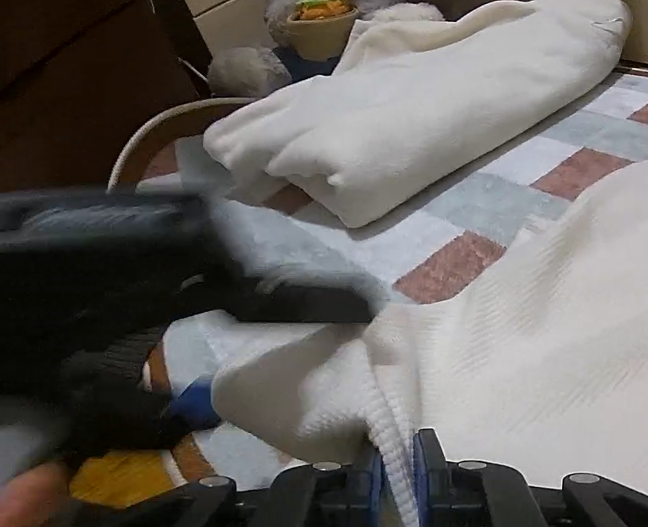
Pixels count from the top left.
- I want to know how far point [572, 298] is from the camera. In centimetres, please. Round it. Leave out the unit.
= 21
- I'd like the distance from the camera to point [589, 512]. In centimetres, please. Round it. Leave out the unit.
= 7
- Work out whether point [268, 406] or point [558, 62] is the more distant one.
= point [558, 62]
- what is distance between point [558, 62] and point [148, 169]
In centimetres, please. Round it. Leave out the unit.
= 45
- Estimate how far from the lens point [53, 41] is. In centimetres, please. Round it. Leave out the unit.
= 50
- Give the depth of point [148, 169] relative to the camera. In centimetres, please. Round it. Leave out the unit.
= 56
